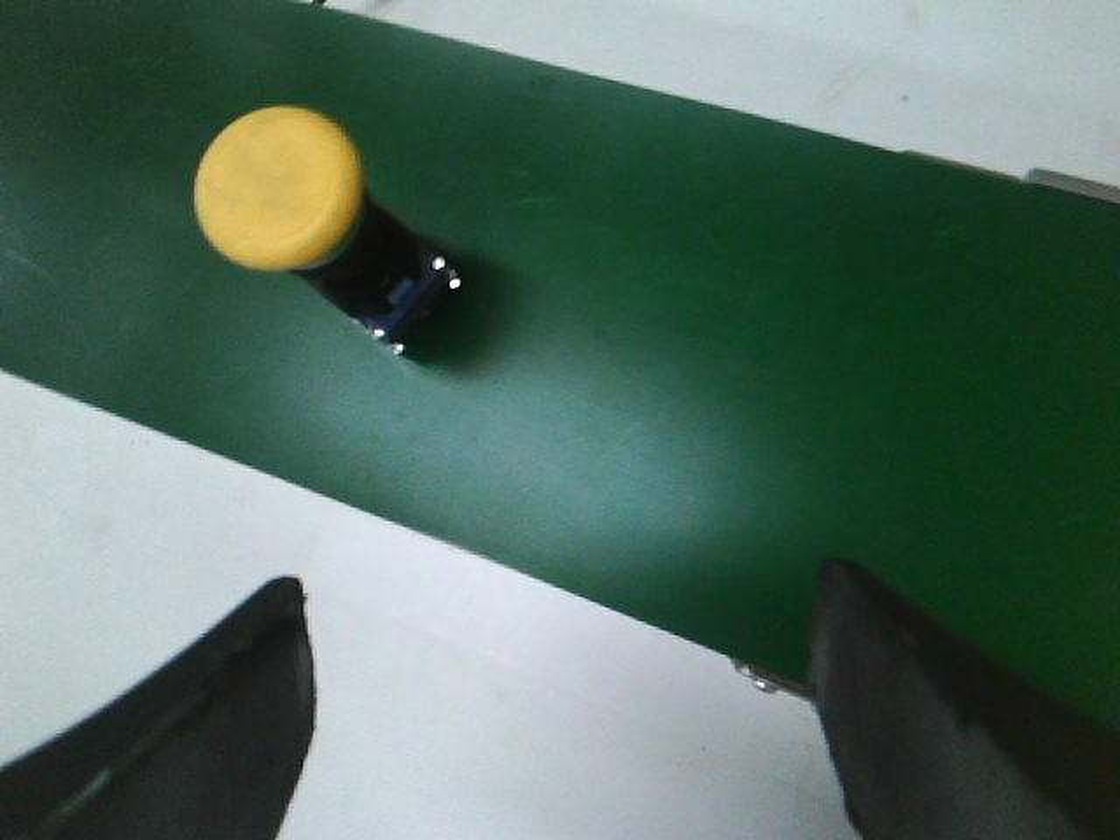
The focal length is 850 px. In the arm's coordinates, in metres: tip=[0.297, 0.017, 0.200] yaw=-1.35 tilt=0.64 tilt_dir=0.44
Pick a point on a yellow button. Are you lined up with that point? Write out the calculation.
Yellow button: at (277, 182)
Spot straight below the gripper: (640, 631)
Gap right in the image ≈ -0.058 m
Gap up in the image ≈ 0.086 m
Image right, in the arm's axes = (cos(yaw), sin(yaw)) = (cos(-1.35), sin(-1.35)) = (0.219, -0.976)
Image up, in the arm's axes = (-sin(yaw), cos(yaw)) = (0.976, 0.219)
Move = gap right * image right + gap up * image up = -0.058 * (0.219, -0.976) + 0.086 * (0.976, 0.219) = (0.071, 0.075) m
Target = tip + move = (0.297, 0.017) + (0.071, 0.075) = (0.368, 0.092) m
Length of the move = sqrt(0.071^2 + 0.075^2) = 0.103 m
Lined up (within 0.02 m)? 0.103 >= 0.02, so no
